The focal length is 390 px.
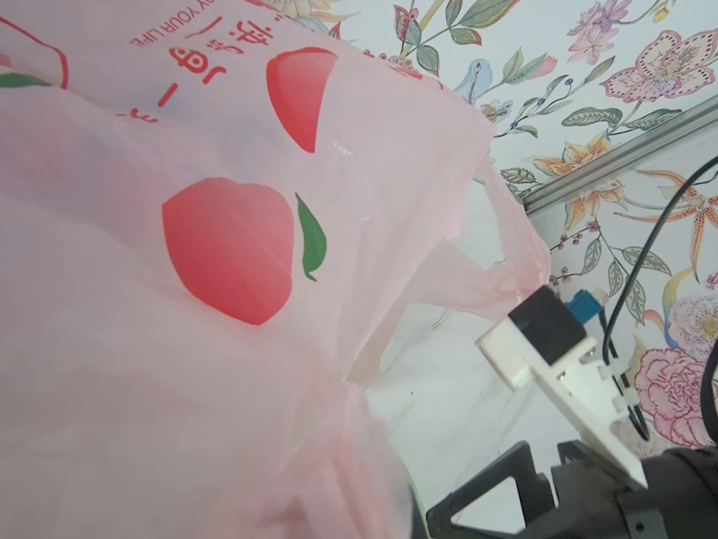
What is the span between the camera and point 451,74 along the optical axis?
22.41 inches

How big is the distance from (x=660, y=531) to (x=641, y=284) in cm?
70.8

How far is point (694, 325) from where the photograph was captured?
0.62 meters

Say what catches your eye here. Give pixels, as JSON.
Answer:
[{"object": "pink plastic bag", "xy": [141, 307]}]

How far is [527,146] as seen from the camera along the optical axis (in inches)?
28.44

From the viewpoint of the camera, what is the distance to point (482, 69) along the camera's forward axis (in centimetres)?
56.3

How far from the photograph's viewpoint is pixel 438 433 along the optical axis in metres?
0.45

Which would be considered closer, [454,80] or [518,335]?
[518,335]

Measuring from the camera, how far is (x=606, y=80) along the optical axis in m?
0.59

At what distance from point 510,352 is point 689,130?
749 mm

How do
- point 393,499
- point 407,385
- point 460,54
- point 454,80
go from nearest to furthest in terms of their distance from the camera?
point 393,499 → point 407,385 → point 460,54 → point 454,80

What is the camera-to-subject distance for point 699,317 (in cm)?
61.4

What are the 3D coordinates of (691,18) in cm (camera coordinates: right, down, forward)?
(45.0, -31.6, 50.2)

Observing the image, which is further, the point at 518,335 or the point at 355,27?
the point at 355,27

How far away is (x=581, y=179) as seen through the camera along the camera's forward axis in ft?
2.58

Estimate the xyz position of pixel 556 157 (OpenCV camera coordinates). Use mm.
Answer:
(396, -208, 756)

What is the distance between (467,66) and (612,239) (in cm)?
44.9

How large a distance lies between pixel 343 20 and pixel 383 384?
396 millimetres
